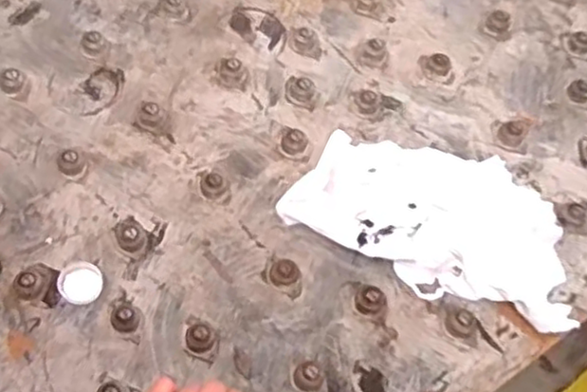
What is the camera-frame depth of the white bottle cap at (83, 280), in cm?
62.5
